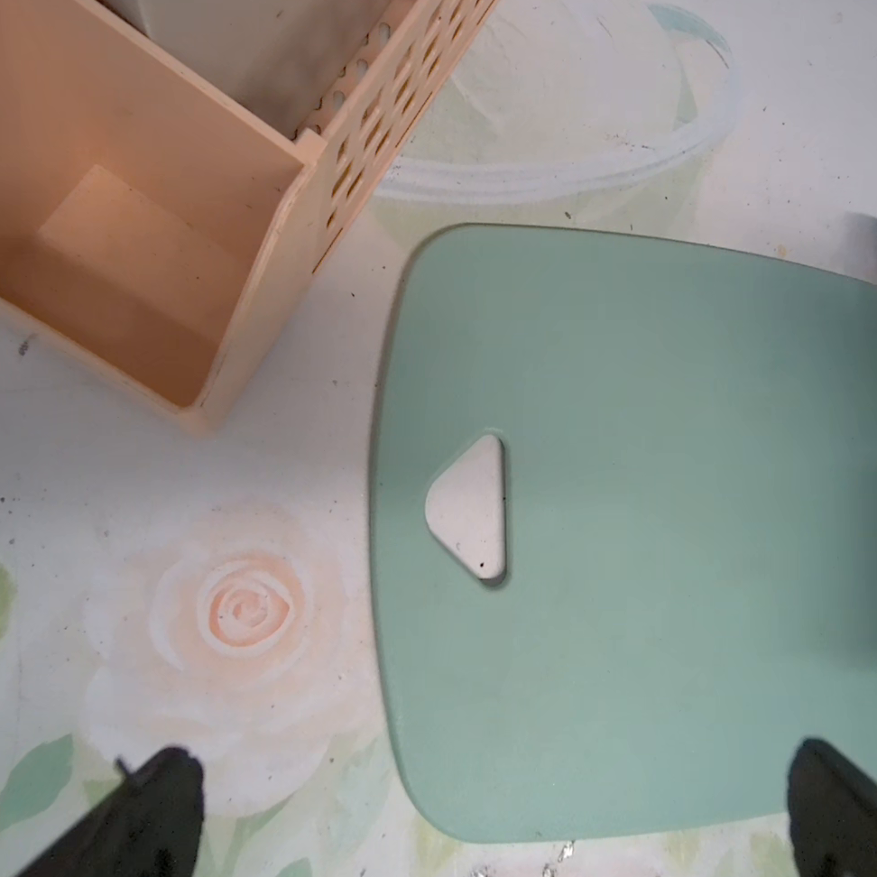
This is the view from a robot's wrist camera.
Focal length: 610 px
Distance from the claw tips to the mint-green plastic cutting board at (731, 605) is estimated at 21.6 centimeters.
